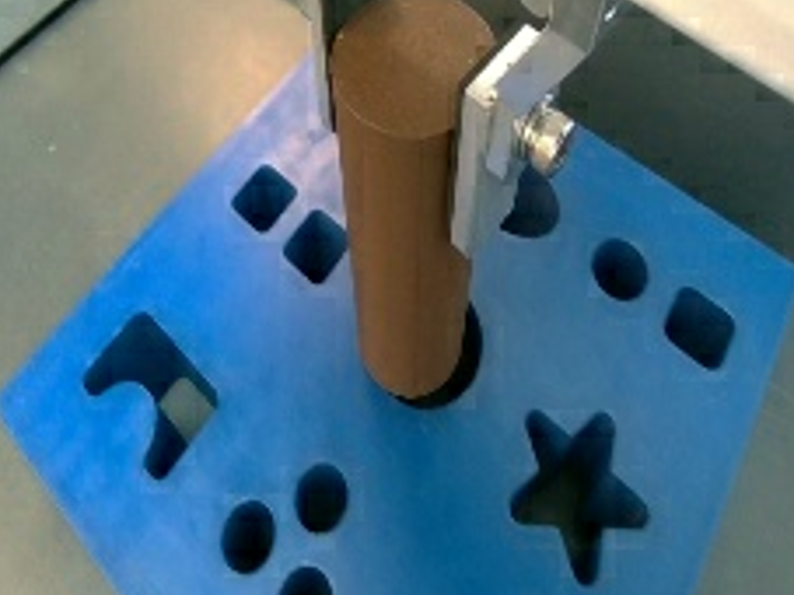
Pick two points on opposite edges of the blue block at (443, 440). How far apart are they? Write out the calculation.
True size ≈ 24.4 cm
Opposite edges: (76, 311), (713, 535)
Size in the image = √((713 - 76)² + (535 - 311)²) = 675 px
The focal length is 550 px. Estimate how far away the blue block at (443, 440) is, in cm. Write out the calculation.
Depth = focal length · true size / size in the image = 550 · 24.4 / 675 = 19.9 cm
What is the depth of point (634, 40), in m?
0.27
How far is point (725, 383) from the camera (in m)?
0.20
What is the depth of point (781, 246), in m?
0.27
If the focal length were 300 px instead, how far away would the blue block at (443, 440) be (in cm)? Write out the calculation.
Depth = focal length · true size / size in the image = 300 · 24.4 / 675 = 10.8 cm
